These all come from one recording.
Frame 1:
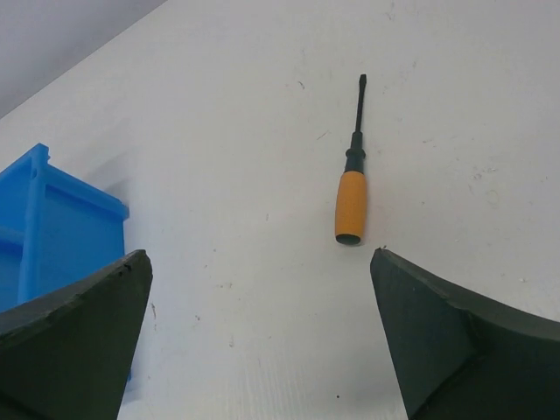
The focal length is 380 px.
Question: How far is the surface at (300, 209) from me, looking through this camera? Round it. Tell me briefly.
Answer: I'd say 0.32 m.

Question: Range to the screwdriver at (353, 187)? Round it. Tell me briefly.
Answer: Approximately 0.29 m.

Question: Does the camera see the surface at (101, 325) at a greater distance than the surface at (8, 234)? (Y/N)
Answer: N

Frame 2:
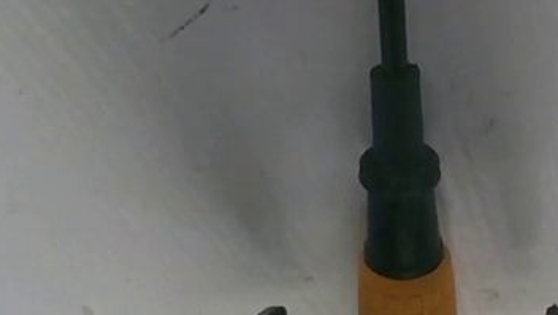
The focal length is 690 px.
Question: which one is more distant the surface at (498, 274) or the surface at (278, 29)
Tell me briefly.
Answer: The farther one is the surface at (498, 274).

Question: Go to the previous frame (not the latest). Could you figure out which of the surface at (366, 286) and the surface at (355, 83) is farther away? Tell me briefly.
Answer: The surface at (355, 83) is further away.

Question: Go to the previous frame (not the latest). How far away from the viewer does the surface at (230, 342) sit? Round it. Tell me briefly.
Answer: Around 0.31 m.

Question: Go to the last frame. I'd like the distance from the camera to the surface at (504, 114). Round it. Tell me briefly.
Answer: About 0.13 m from the camera.

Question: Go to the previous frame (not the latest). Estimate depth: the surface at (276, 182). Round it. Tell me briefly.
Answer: It's about 0.35 m away.

